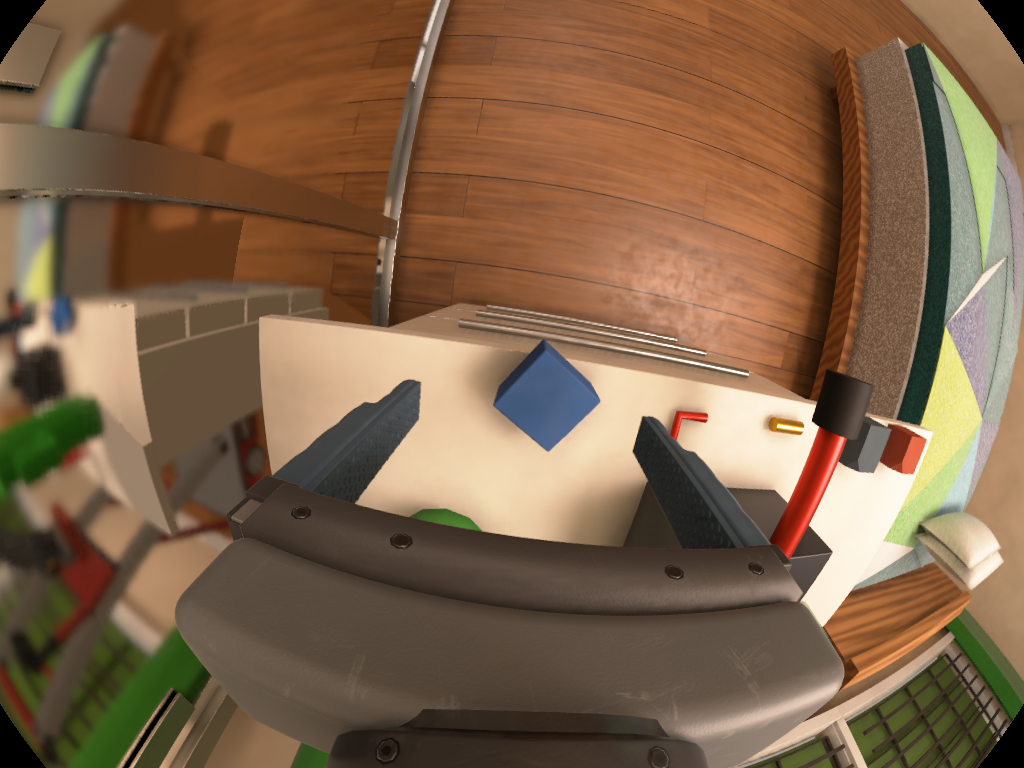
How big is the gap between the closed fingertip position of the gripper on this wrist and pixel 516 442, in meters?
0.139

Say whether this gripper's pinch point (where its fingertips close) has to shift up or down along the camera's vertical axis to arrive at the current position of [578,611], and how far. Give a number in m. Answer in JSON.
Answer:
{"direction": "down", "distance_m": 0.022}

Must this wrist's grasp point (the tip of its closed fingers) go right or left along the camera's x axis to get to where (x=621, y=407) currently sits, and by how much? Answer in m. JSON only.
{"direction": "right", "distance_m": 0.091}

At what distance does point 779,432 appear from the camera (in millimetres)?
312

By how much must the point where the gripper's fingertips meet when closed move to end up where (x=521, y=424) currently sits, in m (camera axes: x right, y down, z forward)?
(-0.003, 0.012, 0.075)

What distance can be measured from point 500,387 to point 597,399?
8.4 centimetres

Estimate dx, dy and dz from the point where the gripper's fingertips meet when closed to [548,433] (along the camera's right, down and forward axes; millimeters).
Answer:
(18, 19, 76)

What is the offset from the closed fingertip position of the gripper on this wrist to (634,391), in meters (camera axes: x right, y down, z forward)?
(0.102, -0.013, 0.114)

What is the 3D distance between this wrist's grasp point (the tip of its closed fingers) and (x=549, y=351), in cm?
7.8

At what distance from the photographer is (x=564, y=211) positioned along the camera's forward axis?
100.5 centimetres

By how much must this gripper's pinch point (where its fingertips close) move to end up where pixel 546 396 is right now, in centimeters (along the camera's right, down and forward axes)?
(1.6, -1.0, 6.7)

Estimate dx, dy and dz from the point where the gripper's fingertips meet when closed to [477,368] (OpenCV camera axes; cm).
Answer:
(-4.1, -3.3, 11.6)

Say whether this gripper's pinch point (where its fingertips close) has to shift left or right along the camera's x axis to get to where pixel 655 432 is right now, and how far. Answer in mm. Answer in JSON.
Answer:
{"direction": "right", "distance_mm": 65}

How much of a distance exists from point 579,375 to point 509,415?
67mm

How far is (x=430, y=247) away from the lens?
1.056m

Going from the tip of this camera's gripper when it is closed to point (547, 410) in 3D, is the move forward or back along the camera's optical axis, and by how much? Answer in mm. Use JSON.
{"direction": "forward", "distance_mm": 70}

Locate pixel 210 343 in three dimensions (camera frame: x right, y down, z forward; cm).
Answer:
(-44.4, -6.0, 40.5)

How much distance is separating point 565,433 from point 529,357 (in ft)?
0.225

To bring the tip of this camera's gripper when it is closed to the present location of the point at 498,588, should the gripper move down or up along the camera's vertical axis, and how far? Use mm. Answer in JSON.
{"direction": "down", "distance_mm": 18}

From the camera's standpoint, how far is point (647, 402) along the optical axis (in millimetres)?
323
